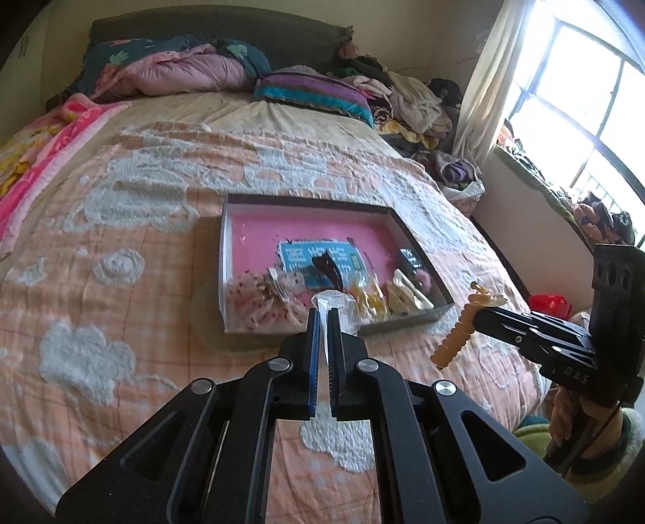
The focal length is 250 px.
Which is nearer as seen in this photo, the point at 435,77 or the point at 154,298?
the point at 154,298

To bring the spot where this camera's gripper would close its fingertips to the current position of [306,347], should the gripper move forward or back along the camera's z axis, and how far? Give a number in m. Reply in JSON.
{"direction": "back", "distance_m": 0.042}

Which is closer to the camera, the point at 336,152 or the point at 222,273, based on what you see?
the point at 222,273

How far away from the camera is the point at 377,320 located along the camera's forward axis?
0.29 meters

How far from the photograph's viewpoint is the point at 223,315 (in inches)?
8.48

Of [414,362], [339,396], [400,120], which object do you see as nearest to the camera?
[339,396]

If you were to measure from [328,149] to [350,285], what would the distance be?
502 millimetres

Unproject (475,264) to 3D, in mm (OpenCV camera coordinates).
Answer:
(340, 15, 477)

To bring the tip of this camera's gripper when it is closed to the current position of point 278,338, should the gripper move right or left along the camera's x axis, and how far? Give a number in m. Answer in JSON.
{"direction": "left", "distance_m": 0.042}

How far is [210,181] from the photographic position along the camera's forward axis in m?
0.41

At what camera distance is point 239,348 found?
229mm

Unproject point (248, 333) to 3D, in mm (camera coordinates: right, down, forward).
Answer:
(-66, 68, 209)

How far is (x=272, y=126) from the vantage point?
0.72m

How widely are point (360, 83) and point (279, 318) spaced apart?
5.369 feet

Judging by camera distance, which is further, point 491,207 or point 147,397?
point 491,207

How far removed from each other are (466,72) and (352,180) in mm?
1938

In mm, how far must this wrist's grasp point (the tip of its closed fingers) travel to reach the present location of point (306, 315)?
133

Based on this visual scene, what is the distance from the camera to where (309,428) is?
7.66 inches

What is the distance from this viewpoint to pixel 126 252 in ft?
0.83

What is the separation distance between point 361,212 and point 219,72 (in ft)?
3.43

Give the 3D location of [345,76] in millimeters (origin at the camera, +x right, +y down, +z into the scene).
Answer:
(164, -1258, 1394)

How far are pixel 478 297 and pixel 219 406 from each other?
18.0 cm

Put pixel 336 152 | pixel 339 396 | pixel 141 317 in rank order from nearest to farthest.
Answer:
pixel 339 396
pixel 141 317
pixel 336 152

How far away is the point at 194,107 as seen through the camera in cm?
73.5

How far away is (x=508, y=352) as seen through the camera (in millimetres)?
339

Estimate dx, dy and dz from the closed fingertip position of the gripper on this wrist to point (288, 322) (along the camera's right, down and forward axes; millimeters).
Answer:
(-34, 32, 115)

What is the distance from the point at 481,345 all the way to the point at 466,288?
11.9 cm
